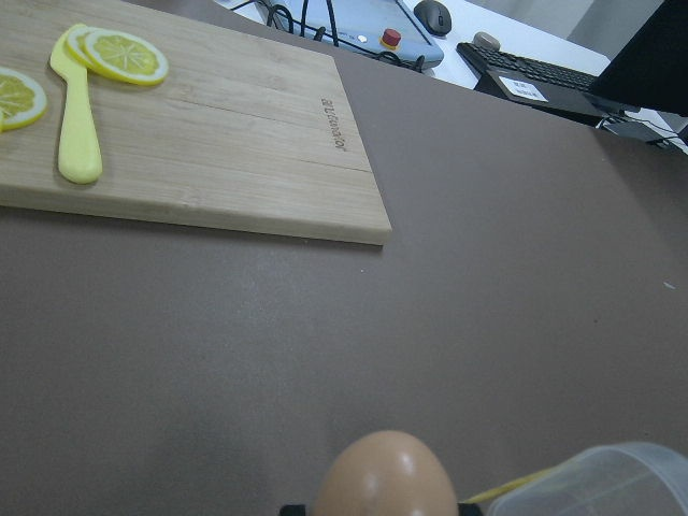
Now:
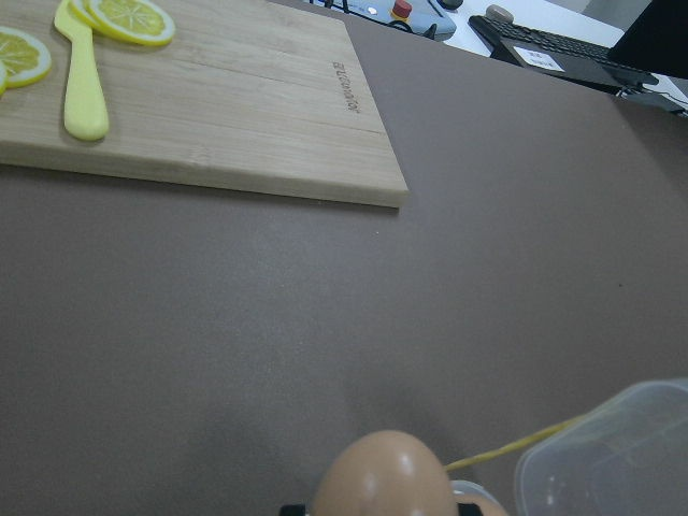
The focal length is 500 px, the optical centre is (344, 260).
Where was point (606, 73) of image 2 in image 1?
[589, 102]
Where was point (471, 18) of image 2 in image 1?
[459, 45]
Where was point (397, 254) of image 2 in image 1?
[379, 292]
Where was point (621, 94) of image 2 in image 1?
[603, 123]
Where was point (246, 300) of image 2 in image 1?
[232, 341]
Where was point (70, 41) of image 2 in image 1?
[65, 81]
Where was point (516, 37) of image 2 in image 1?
[502, 65]
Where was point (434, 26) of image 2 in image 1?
[422, 57]
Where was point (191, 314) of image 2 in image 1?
[178, 356]
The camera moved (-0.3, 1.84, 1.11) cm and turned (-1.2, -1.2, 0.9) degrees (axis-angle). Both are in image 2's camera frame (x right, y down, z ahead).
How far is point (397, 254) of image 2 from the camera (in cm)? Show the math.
Match in image 1: (379, 292)
Lens distortion: small
Without the rotation = (379, 292) rotated by (1.2, 1.2, -0.9) degrees = (390, 281)
Parallax in y = 281 - 254 = 27 px
Pixels from centre = 281 - 260 = 21 px
Depth = (focal length × move down - pixels from centre × move ahead) / parallax = (500 × 1.84 - 21 × 1.11) / 27 = (920 - 23.31) / 27 = 896.69 / 27 = 33.2 cm
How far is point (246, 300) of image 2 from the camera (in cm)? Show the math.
Match in image 1: (232, 341)
Lens distortion: small
Without the rotation = (232, 341) rotated by (1.2, 1.2, -0.9) degrees = (244, 332)
Parallax in y = 332 - 300 = 32 px
Pixels from centre = 332 - 260 = 72 px
Depth = (focal length × move down - pixels from centre × move ahead) / parallax = (500 × 1.84 - 72 × 1.11) / 32 = (920 - 79.92) / 32 = 840.08 / 32 = 26.3 cm
